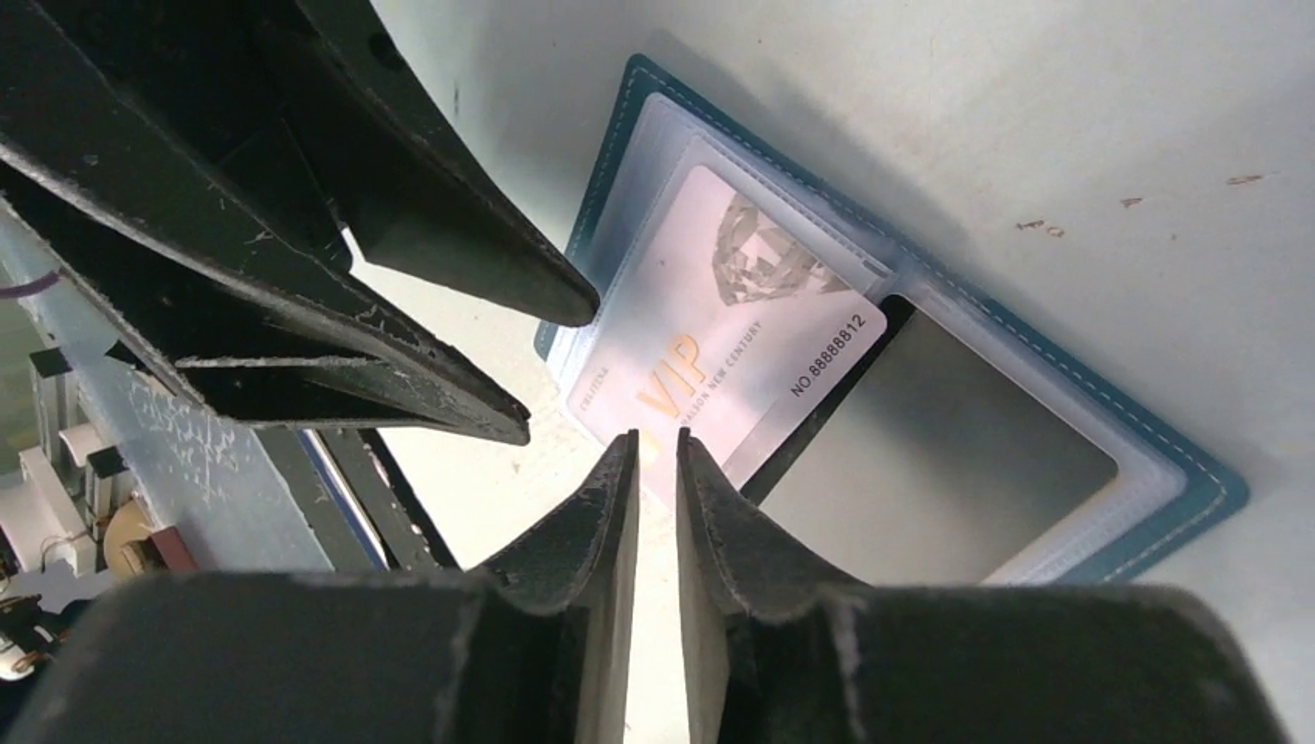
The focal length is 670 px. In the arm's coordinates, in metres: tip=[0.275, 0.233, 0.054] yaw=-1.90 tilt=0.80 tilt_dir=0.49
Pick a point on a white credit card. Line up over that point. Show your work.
White credit card: at (737, 329)
Where the gripper would land: (712, 412)
Gap right in the image ≈ 0.005 m
Gap up in the image ≈ 0.023 m
Image right, in the arm's axes = (cos(yaw), sin(yaw)) = (cos(-1.90), sin(-1.90)) = (-0.323, -0.946)
Image up, in the arm's axes = (-sin(yaw), cos(yaw)) = (0.946, -0.323)
Move = gap right × image right + gap up × image up = 0.005 × (-0.323, -0.946) + 0.023 × (0.946, -0.323) = (0.020, -0.012) m
Target = tip + move = (0.275, 0.233) + (0.020, -0.012) = (0.295, 0.221) m
Distance to move = √(0.020² + (-0.012)²) = 0.023 m
Already lined up (within 0.02 m)? 0.023 ≥ 0.02, so no
